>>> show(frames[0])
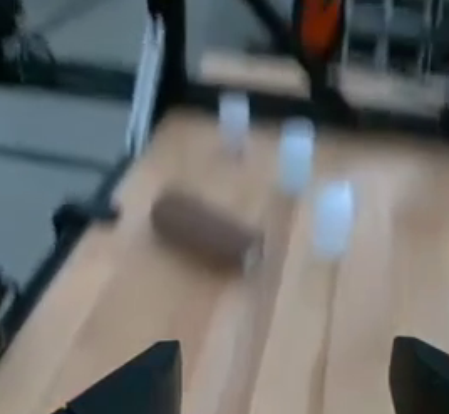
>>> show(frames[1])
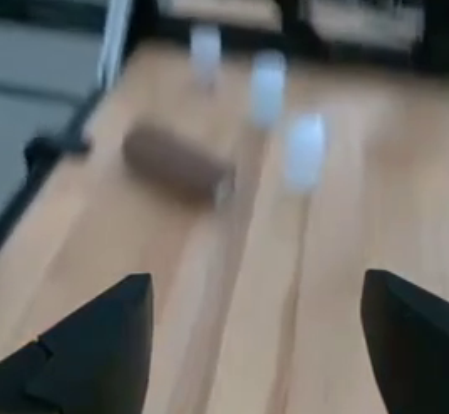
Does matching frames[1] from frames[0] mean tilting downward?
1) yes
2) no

1

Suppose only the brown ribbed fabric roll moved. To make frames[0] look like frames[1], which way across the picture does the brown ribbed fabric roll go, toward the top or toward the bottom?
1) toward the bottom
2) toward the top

2

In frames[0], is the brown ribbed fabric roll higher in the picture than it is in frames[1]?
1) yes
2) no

2

